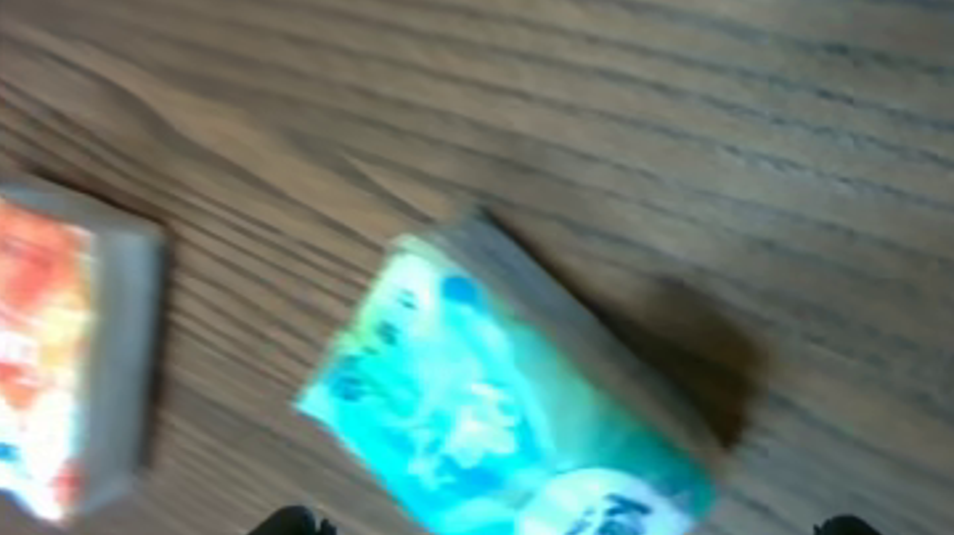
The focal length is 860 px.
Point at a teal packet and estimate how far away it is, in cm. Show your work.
Location: (520, 430)
Endpoints: (414, 518), (603, 328)
Size in the image = sqrt((603 - 414)^2 + (518 - 328)^2) = 268 px
Real size ≈ 5.1 cm
Depth = focal length * real size / size in the image = 860 * 5.1 / 268 = 16.4 cm
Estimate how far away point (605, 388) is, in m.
0.15
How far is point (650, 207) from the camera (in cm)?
16.9
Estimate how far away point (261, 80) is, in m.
0.20
